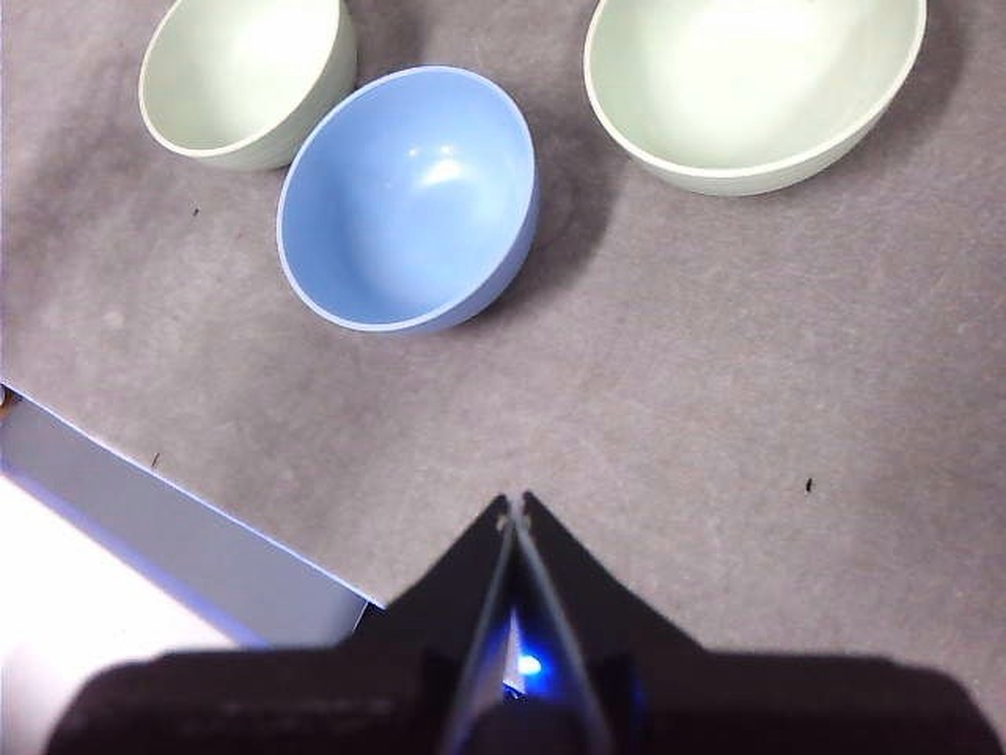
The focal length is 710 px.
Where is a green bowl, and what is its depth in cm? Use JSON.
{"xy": [755, 84], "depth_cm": 34.9}
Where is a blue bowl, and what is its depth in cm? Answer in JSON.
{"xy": [407, 198], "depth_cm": 39.3}
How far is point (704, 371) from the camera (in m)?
0.322
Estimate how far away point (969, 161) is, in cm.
30.8
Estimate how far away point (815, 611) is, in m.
0.283
